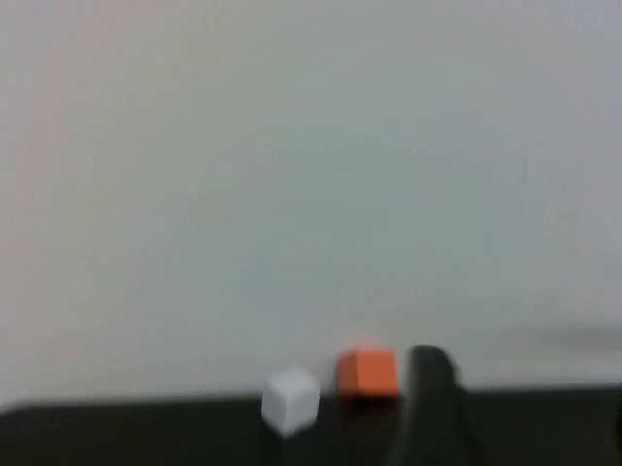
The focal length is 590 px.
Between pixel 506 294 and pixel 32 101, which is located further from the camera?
pixel 506 294

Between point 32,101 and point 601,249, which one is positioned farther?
point 601,249

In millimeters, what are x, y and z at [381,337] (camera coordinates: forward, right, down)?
(520, 65, 81)

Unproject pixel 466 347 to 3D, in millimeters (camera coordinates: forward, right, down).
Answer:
(545, 147, 93)

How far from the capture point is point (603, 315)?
0.569 metres

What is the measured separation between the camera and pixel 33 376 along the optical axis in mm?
460

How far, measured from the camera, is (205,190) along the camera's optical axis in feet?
1.446

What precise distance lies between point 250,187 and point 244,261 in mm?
60

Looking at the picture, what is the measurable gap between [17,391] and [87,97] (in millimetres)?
234

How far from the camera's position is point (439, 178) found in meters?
0.482

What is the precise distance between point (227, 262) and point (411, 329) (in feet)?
0.583

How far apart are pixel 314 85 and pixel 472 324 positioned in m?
0.260

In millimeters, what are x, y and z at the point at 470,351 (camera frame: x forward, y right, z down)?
(549, 151, 98)

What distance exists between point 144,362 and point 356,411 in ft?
0.587

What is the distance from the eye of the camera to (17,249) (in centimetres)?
42.6

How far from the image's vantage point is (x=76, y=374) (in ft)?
1.532

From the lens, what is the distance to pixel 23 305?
439 millimetres

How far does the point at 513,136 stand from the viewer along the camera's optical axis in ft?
1.596

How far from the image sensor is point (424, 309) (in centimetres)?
51.9

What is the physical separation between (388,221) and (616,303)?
25.5 centimetres
